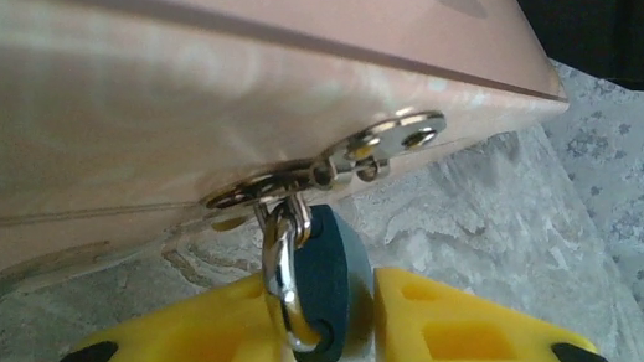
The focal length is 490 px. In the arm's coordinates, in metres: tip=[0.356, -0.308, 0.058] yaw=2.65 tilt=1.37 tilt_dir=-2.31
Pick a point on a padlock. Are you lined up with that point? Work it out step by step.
Padlock: at (338, 273)
Going straight down, the gripper lands at: (199, 346)
Gap right in the picture ~ -0.008 m (measured in the arm's xy plane; from this camera angle, the point appears right of the landing spot)
Gap up in the picture ~ -0.001 m
Picture right, in the arm's axes = (cos(yaw), sin(yaw)) = (cos(2.65), sin(2.65)) = (-0.882, 0.472)
Picture up, in the arm's axes = (-sin(yaw), cos(yaw)) = (-0.472, -0.882)
Move = gap right * picture right + gap up * picture up = -0.008 * (-0.882, 0.472) + (-0.001) * (-0.472, -0.882) = (0.008, -0.003) m
New position = tip + move = (0.356, -0.308) + (0.008, -0.003) = (0.364, -0.311) m
Length of the move = sqrt(0.008**2 + (-0.003)**2) = 0.009 m
Lined up (within 0.02 m)? 0.009 < 0.02, so yes
